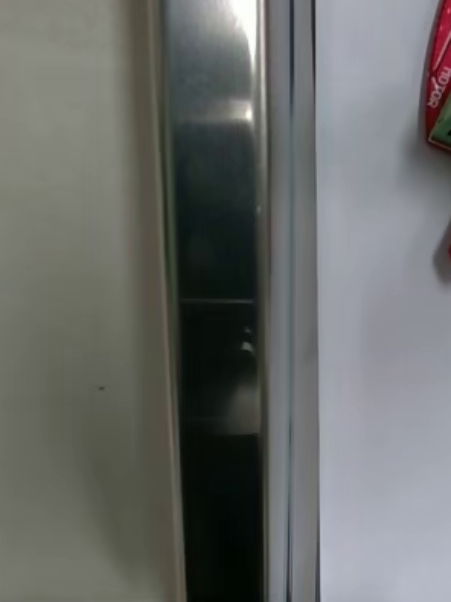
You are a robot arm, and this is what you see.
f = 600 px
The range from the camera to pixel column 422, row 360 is 4.2 inches.
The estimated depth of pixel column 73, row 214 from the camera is 3.8 inches.
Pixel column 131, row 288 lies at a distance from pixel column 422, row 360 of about 2.1 inches.
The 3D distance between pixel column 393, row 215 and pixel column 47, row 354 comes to 2.5 inches.
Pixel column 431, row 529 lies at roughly 4.5 inches from the camera.
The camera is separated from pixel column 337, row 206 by 4.0 inches.
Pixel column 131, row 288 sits 4.0 inches from the camera.
